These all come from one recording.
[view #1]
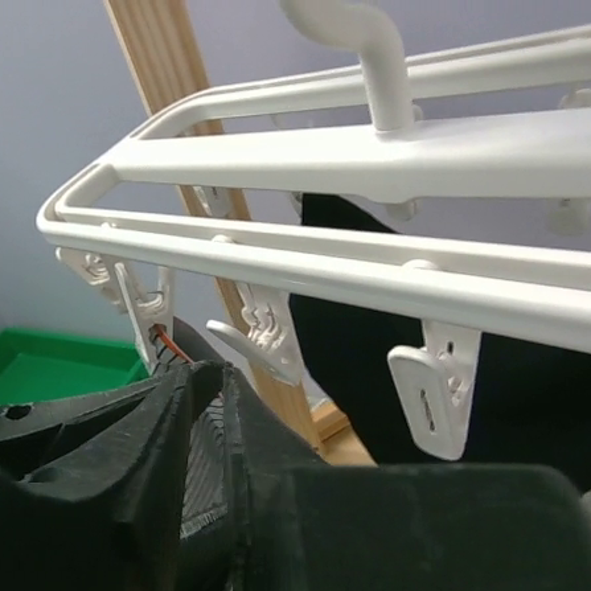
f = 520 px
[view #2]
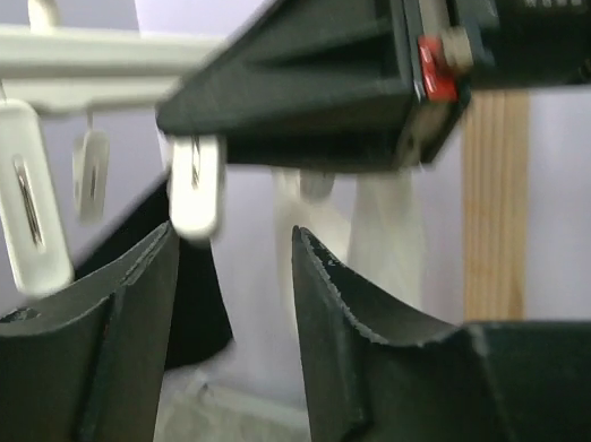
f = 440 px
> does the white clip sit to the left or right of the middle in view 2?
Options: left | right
left
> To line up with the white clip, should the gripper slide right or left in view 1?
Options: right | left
right
